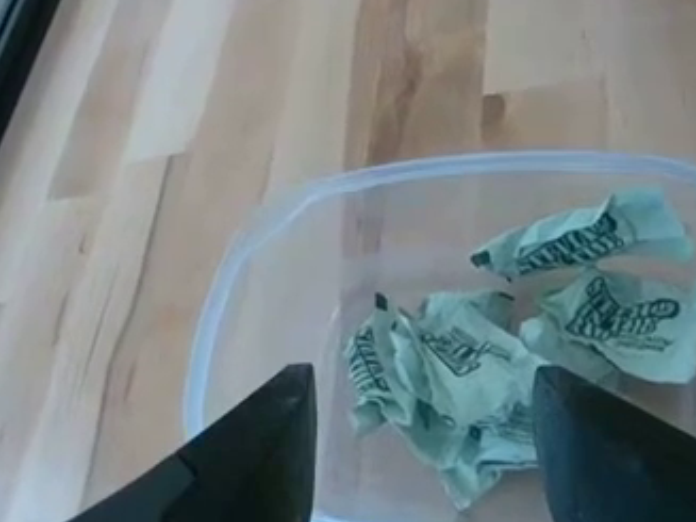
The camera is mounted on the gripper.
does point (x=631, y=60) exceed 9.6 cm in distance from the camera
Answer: Yes.
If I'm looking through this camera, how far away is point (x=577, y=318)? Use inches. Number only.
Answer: 7.4
